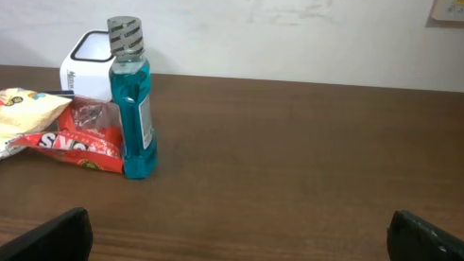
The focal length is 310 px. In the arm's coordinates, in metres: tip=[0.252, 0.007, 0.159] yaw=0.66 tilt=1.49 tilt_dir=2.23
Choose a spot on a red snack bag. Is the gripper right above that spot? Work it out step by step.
Red snack bag: pixel (84, 145)
Where the gripper would land: below the picture
Gap right in the picture ≈ -0.170 m
Gap up in the picture ≈ 0.219 m
Picture right, in the arm's axes = (cos(yaw), sin(yaw)) = (cos(0.66), sin(0.66)) = (0.790, 0.613)
Picture up, in the arm's axes = (-sin(yaw), cos(yaw)) = (-0.613, 0.790)
Move = gap right × picture right + gap up × picture up = -0.170 × (0.790, 0.613) + 0.219 × (-0.613, 0.790) = (-0.269, 0.069) m
Goal = tip + move = (0.252, 0.007) + (-0.269, 0.069) = (-0.017, 0.076) m
Distance to move = √((-0.269)² + 0.069²) = 0.278 m
Lined up (within 0.02 m)? 0.278 ≥ 0.02, so no
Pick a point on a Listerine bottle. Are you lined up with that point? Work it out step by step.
Listerine bottle: pixel (130, 72)
Where the gripper would land: below the picture
Gap right in the picture ≈ -0.103 m
Gap up in the picture ≈ 0.212 m
Picture right, in the arm's axes = (cos(yaw), sin(yaw)) = (cos(0.66), sin(0.66)) = (0.790, 0.613)
Picture up, in the arm's axes = (-sin(yaw), cos(yaw)) = (-0.613, 0.790)
Move = gap right × picture right + gap up × picture up = -0.103 × (0.790, 0.613) + 0.212 × (-0.613, 0.790) = (-0.211, 0.104) m
Goal = tip + move = (0.252, 0.007) + (-0.211, 0.104) = (0.041, 0.111) m
Distance to move = √((-0.211)² + 0.104²) = 0.235 m
Lined up (within 0.02 m)? 0.235 ≥ 0.02, so no
